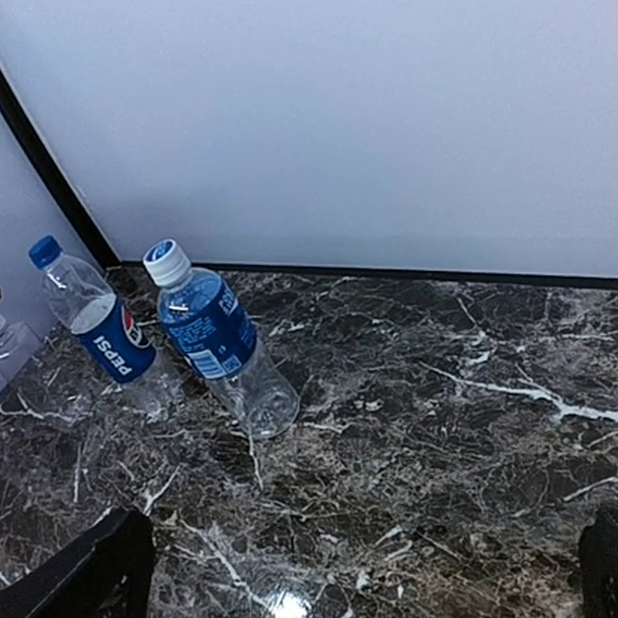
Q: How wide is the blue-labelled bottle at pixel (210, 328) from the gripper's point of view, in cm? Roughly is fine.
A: 6 centimetres.
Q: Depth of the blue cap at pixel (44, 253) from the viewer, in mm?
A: 408 millimetres.
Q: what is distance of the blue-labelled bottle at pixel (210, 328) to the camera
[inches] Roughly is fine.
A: 15 inches.
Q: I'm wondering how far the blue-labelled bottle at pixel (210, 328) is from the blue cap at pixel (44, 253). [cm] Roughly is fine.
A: 19 centimetres.
